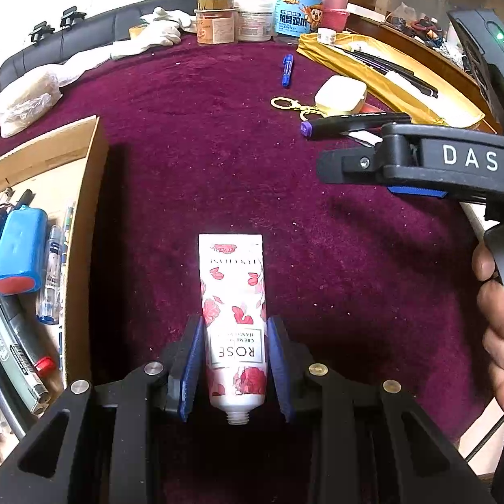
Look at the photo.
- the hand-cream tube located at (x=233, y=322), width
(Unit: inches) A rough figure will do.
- 1 inch
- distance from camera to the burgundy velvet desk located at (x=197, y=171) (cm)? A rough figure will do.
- 18 centimeters
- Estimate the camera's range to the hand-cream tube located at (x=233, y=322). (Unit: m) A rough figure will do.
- 0.11 meters
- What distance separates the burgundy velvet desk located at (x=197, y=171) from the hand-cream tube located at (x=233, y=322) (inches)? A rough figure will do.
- 5 inches
